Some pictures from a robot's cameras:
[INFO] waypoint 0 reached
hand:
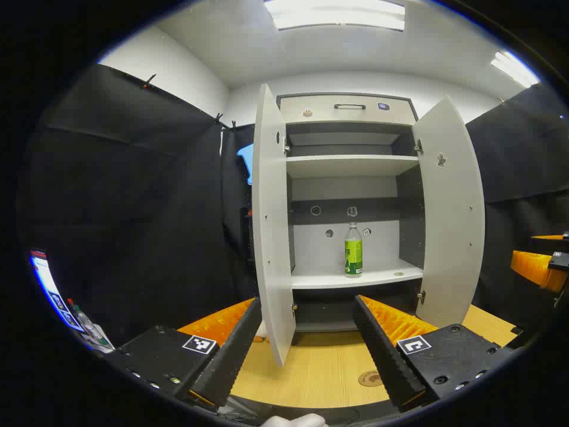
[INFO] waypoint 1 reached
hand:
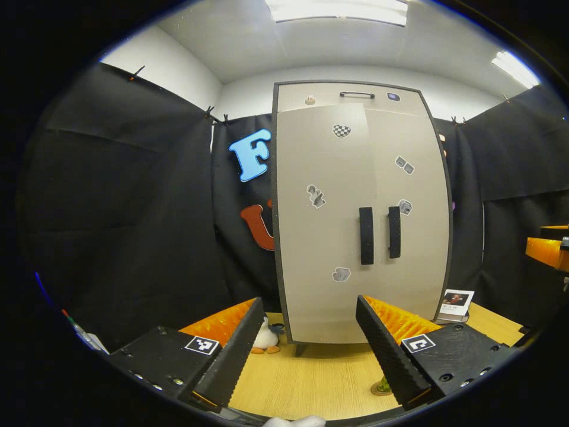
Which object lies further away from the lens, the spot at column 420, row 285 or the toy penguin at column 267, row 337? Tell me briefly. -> Probably the toy penguin at column 267, row 337.
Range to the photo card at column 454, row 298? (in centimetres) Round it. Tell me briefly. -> 48 centimeters or so.
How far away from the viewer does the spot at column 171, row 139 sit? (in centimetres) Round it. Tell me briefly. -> About 73 centimeters.
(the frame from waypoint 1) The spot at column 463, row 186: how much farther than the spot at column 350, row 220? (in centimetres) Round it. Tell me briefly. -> Depth difference is 35 centimeters.
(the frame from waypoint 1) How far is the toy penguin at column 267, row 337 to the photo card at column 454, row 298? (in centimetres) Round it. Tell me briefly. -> That's roughly 81 centimeters.
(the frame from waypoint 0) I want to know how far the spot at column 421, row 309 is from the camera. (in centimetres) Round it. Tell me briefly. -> About 40 centimeters.
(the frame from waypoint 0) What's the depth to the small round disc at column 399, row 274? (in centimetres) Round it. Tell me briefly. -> Depth: 51 centimeters.
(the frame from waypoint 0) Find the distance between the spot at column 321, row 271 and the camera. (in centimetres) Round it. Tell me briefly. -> 67 centimeters from the camera.
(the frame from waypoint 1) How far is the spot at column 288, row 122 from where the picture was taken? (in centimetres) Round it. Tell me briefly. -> The depth is 47 centimeters.
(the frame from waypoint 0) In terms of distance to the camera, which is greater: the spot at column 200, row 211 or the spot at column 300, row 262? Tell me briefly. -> The more distant is the spot at column 200, row 211.
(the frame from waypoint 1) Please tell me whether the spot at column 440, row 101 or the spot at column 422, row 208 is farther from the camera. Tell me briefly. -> The spot at column 440, row 101 is more distant.
